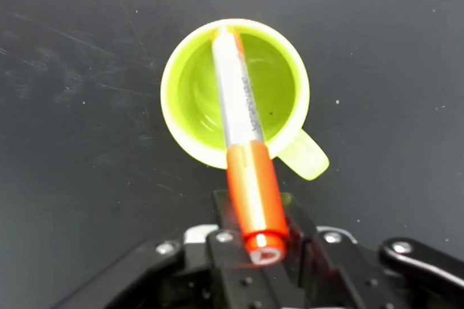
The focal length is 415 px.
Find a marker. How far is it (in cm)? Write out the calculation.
Location: (238, 94)
Endpoints: (226, 150), (264, 141)
Size in pixels = √((264 - 226)² + (150 - 141)²) = 39 px
Physical size ≈ 1.6 cm
Depth = focal length × physical size / size in pixels = 415 × 1.6 / 39 = 17.0 cm
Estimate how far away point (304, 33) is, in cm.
31.0
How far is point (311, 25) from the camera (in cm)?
30.8
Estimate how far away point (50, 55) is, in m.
0.354
